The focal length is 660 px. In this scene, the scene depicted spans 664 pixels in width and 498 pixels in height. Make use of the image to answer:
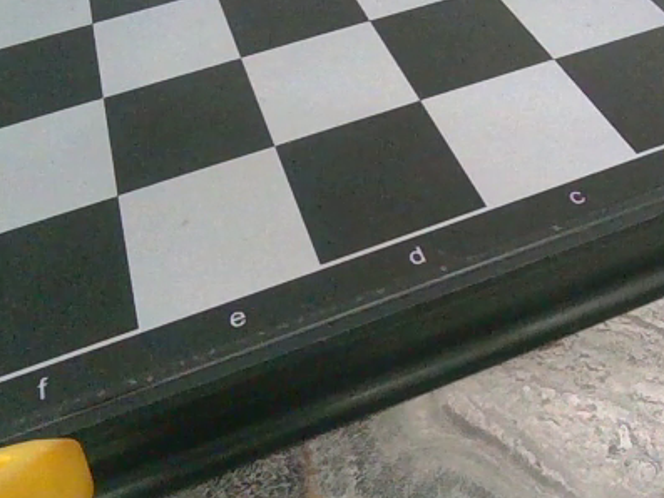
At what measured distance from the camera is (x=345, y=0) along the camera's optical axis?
0.668 feet

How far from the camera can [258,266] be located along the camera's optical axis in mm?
147

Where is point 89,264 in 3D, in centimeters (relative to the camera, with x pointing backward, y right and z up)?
(-15.4, -5.4, -0.3)

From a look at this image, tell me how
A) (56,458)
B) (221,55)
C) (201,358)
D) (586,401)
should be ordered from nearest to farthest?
(56,458) < (201,358) < (586,401) < (221,55)

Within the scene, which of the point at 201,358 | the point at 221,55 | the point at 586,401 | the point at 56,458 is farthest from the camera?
the point at 221,55

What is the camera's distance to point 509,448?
154 mm

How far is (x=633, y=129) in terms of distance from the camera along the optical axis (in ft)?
0.51

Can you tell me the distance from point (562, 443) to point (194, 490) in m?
0.09

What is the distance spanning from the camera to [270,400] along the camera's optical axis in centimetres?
15.2

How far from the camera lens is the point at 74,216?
0.16 meters

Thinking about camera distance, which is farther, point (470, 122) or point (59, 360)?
point (470, 122)

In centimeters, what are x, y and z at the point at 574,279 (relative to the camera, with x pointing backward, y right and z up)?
(-15.3, 5.9, -0.7)

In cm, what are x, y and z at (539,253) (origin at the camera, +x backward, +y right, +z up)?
(-13.8, 4.5, -0.1)

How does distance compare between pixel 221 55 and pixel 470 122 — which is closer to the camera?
pixel 470 122

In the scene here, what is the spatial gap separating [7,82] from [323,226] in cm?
11.5

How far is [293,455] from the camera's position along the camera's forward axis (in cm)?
16.2

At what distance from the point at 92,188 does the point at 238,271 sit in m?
0.05

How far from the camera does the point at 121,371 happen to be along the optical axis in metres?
0.14

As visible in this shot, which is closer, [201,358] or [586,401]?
[201,358]

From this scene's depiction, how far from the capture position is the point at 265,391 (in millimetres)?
148

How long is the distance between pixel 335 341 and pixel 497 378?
0.05 meters

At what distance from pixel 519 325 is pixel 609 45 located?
0.08 metres

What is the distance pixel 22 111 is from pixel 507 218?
138 mm
